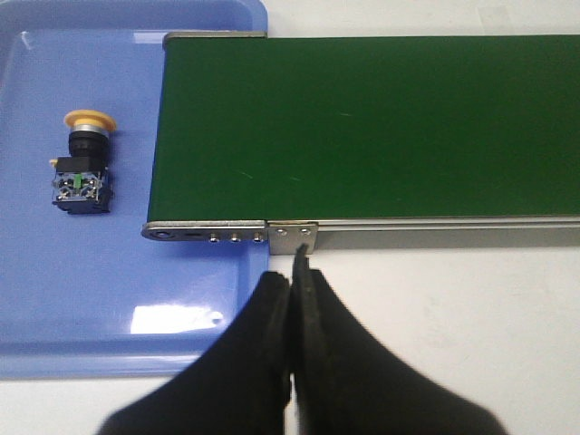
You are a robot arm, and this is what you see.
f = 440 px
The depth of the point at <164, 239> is 301mm.
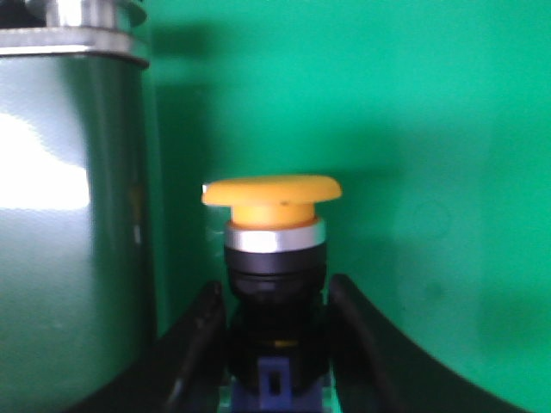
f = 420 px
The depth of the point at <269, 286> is 95mm.
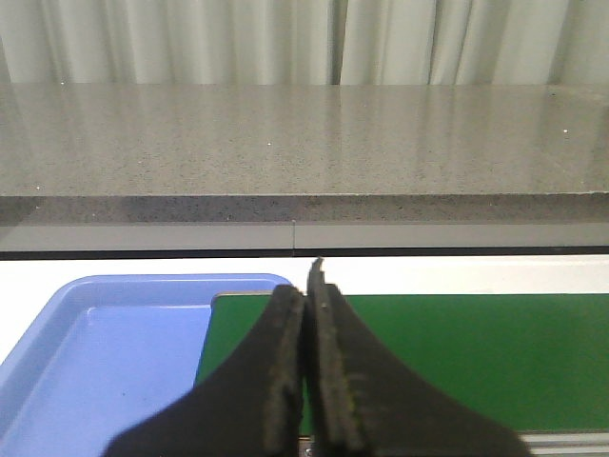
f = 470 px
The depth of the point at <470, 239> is 627mm.
